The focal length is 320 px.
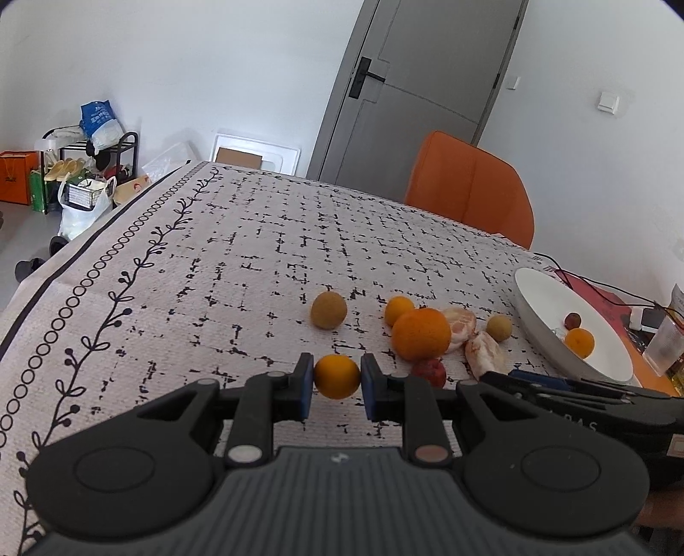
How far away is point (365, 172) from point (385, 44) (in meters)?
0.73

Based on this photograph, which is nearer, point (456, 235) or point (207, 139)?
point (456, 235)

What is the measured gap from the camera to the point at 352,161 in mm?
1630

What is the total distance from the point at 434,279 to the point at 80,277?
330 millimetres

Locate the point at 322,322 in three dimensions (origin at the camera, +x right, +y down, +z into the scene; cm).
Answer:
(-1.2, 2.5, 21.9)

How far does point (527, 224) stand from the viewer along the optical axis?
2.716 ft

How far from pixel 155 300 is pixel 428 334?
0.19m

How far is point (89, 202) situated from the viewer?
1110 mm

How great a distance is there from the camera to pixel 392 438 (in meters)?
0.16

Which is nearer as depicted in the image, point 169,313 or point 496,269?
point 169,313

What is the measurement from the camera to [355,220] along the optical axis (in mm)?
403

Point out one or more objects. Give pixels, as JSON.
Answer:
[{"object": "clear cup", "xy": [665, 342]}]

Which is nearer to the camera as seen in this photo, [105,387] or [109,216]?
[105,387]

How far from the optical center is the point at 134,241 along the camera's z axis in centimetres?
23.1

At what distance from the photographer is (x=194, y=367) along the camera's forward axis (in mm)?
160

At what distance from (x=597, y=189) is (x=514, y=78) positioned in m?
0.90

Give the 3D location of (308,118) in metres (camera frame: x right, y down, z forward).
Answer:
(-0.161, -0.864, 1.485)

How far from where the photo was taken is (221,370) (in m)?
0.17
